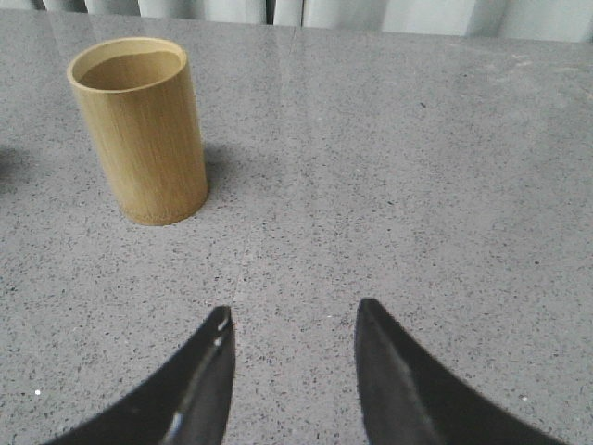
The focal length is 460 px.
Planning a pinch grasp on the bamboo cup at <157, 192>: how wide is it, in m? Tell me briefly.
I'd say 0.076 m.

The bamboo cup at <157, 192>, length end to end, in m? Tell me briefly.
It's 0.146 m long.

What distance is the bamboo cup at <157, 192> from the camera at, in m? Tell me briefly.
That's 0.357 m.

